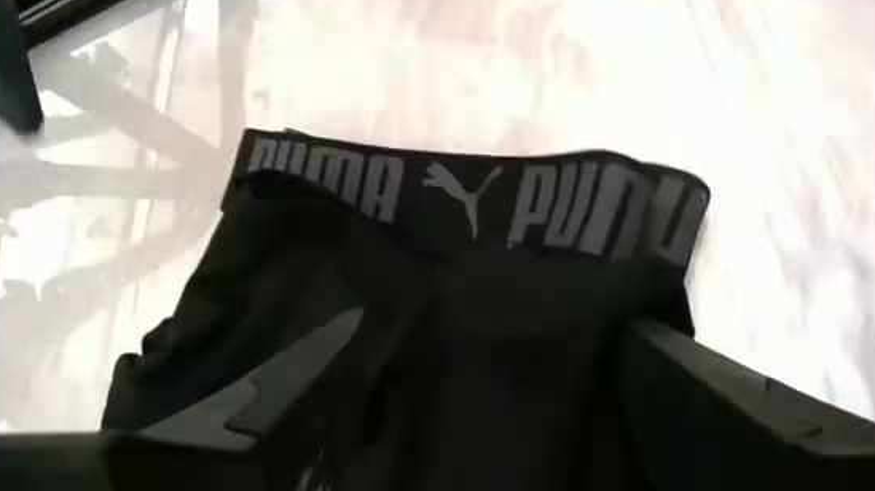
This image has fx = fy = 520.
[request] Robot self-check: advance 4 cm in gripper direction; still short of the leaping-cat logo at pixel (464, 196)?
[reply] Yes.
